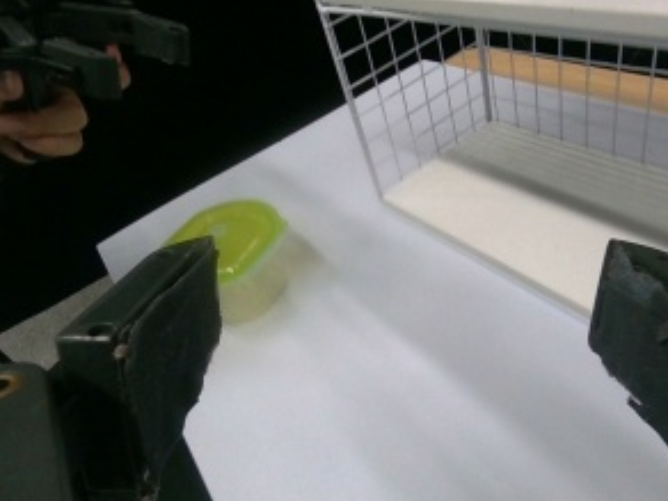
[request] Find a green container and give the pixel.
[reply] x=236, y=250
